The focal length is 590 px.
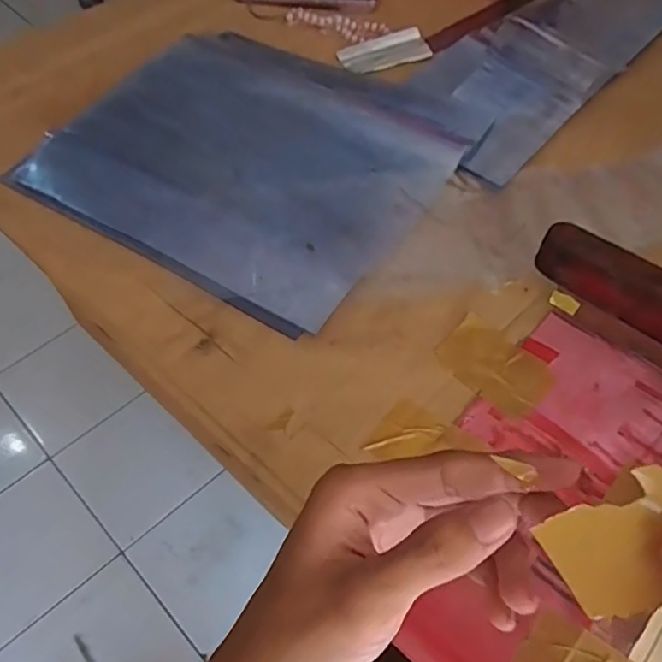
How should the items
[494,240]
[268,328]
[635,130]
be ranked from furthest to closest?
[635,130] → [494,240] → [268,328]

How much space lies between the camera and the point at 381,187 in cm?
48.5

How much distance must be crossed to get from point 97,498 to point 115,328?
98.2cm

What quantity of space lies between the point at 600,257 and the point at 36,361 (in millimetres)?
1514

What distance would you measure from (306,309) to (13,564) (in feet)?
3.649

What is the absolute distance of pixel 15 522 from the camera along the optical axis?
123.6 cm

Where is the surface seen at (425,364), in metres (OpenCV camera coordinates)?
(0.064, 0.023, 0.398)

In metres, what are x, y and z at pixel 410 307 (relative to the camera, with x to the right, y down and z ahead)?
(0.057, -0.016, 0.425)

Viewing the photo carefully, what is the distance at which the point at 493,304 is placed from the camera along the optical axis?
0.431 meters

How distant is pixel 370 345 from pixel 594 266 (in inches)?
5.89

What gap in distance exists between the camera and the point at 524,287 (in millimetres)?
442

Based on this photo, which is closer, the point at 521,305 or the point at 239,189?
the point at 521,305

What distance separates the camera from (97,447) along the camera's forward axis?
1.325 m

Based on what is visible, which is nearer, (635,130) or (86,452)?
(635,130)

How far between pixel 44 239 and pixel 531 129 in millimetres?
416

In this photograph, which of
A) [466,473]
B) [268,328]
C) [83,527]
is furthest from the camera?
[83,527]

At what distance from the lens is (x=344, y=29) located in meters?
0.640

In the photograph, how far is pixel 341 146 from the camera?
520mm

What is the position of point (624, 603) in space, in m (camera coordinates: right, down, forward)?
(0.090, 0.083, 0.172)

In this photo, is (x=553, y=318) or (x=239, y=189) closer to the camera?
(x=553, y=318)

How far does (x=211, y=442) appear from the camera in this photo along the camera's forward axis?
0.375m

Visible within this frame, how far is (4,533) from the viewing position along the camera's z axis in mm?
1220

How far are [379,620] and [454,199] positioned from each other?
0.371 m
